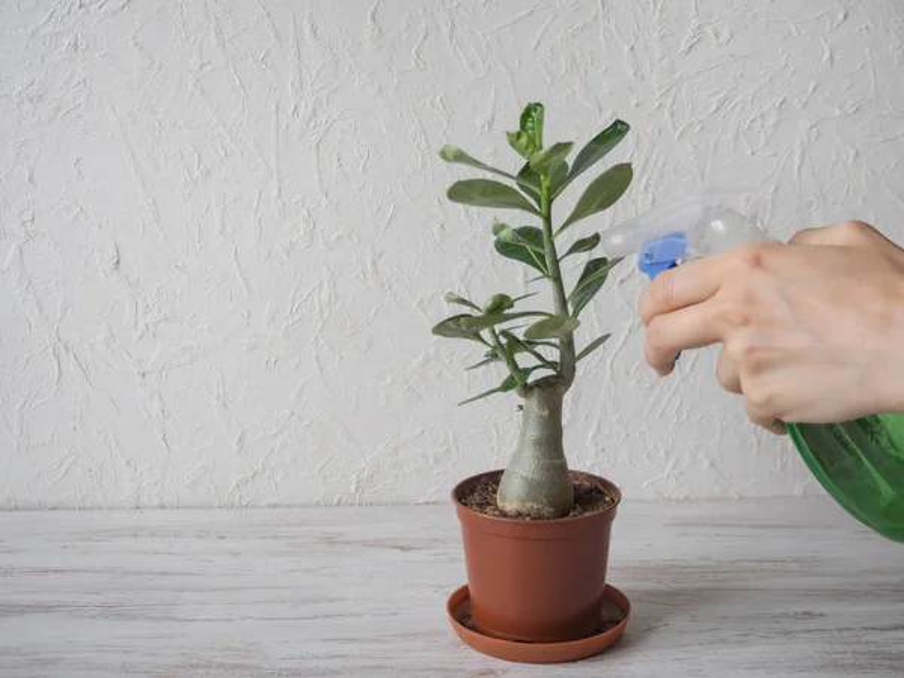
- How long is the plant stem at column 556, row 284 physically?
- 4 inches.
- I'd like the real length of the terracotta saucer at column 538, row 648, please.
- 3 inches.
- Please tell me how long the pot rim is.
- 4 inches.
